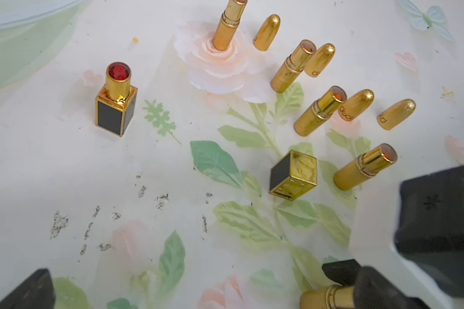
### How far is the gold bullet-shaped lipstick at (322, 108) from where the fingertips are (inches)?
8.5 inches

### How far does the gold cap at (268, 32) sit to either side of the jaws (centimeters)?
Right: 6.6 centimeters

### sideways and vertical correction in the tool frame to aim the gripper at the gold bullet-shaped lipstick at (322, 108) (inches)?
Right: 4.0 inches, down: 1.3 inches

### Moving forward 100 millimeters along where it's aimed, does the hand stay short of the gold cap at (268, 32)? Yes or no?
Yes

